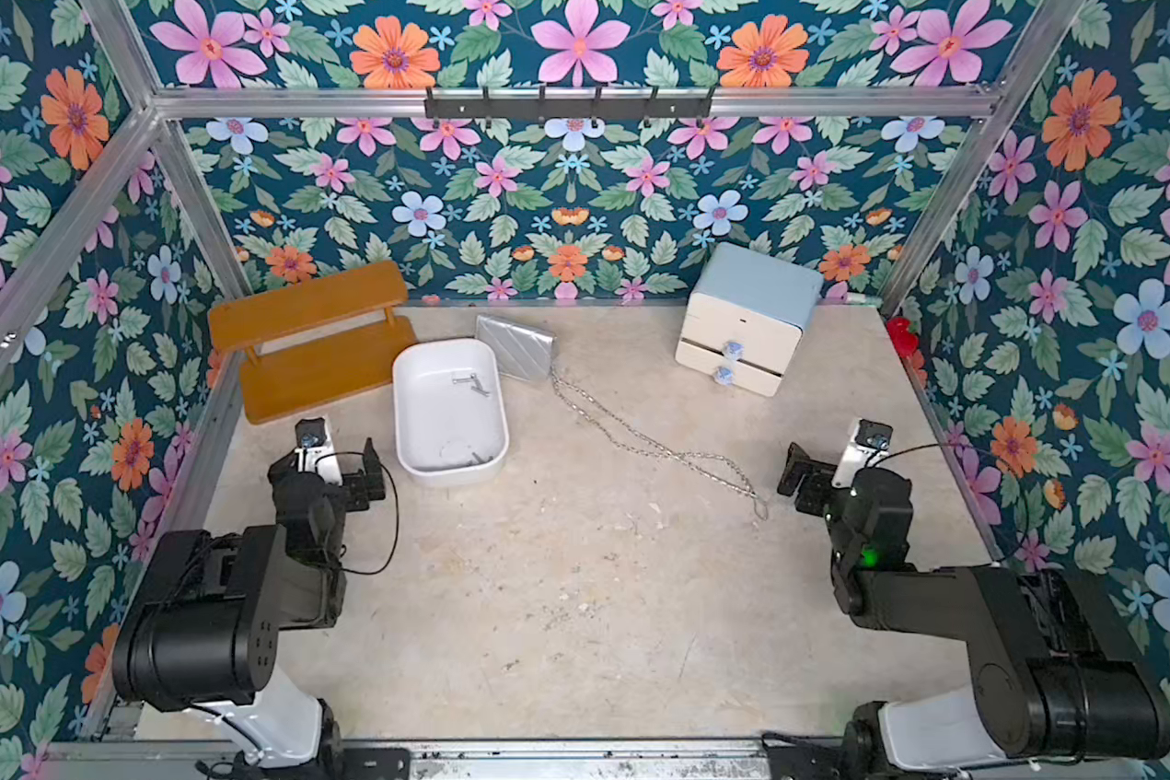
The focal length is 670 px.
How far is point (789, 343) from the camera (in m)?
0.991
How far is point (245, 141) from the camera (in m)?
1.011
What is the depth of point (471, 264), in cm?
119.6
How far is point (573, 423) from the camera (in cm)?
106.4
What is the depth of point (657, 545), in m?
0.950
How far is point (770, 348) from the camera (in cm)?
100.4
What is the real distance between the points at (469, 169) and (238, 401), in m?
0.537
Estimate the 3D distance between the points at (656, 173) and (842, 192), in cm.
30.7
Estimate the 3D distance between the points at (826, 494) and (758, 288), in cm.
33.9
